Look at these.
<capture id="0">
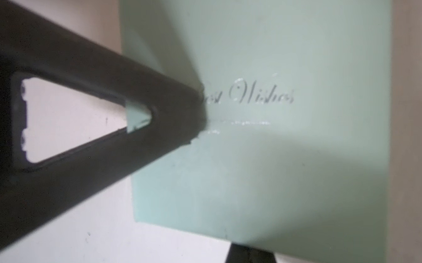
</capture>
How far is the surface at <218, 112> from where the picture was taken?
7.8 cm

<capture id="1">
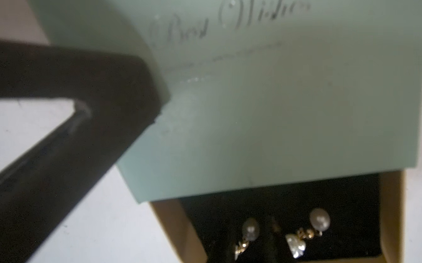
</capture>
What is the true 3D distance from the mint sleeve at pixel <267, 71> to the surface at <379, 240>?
9.2 cm

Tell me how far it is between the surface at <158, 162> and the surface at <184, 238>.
4.7 cm

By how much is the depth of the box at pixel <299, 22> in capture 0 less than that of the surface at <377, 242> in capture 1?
2.7 cm

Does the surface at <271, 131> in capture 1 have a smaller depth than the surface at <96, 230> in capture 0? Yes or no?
yes

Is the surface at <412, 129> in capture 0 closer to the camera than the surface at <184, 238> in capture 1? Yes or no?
yes

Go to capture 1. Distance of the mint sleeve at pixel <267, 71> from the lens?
5.4 cm

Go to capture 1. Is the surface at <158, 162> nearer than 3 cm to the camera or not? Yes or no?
no

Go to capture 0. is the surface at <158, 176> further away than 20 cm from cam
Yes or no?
no

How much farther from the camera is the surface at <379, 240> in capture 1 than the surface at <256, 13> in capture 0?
2.1 cm

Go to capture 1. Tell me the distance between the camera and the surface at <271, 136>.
6.0 cm

